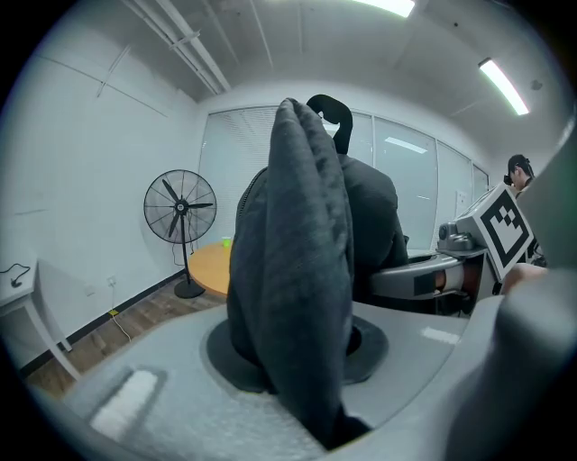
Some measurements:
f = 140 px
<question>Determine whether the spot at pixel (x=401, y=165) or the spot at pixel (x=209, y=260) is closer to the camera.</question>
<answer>The spot at pixel (x=209, y=260)</answer>
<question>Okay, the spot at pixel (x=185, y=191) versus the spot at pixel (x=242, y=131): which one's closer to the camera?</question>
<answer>The spot at pixel (x=185, y=191)</answer>
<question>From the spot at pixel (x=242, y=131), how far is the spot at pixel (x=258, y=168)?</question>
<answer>57 centimetres</answer>
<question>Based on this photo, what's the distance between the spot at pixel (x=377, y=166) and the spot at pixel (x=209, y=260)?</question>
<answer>188 centimetres</answer>
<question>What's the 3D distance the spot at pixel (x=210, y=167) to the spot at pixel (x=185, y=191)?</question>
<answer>51 centimetres</answer>
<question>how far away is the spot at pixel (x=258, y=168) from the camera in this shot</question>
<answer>147 centimetres</answer>
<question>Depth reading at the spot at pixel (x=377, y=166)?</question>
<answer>135 centimetres</answer>
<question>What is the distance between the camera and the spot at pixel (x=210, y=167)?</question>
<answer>151 centimetres</answer>
